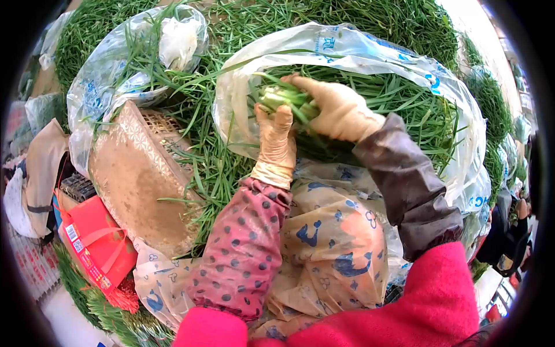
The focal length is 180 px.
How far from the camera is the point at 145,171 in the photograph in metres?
0.350

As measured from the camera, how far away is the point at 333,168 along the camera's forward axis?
36.3 centimetres

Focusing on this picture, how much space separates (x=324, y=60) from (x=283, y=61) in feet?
0.295

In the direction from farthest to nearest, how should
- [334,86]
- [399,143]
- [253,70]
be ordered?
[253,70], [334,86], [399,143]

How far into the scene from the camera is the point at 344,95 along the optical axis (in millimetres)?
216

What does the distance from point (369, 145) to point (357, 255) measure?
0.143m

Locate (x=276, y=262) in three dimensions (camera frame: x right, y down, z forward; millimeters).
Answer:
(6, 133, 249)

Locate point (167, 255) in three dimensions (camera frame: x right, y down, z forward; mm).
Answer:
(-312, 238, 423)

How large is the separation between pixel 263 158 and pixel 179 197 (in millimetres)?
243

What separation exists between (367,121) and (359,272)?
0.202m

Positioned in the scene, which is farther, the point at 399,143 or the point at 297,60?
the point at 297,60

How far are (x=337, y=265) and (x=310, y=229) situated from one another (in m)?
0.073

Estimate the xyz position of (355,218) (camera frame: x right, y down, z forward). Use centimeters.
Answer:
(10.8, 5.6, 20.8)

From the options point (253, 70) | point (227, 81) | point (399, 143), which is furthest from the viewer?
point (227, 81)

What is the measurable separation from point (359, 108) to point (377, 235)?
174mm

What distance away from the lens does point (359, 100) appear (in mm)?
221

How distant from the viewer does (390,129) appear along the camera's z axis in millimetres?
180

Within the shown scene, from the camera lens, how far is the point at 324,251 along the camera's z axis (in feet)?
0.722

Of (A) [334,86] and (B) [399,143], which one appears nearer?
(B) [399,143]

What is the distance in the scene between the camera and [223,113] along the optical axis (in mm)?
304

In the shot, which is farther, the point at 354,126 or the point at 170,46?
the point at 170,46

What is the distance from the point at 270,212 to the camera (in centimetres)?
24.7

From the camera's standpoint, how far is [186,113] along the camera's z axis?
546mm
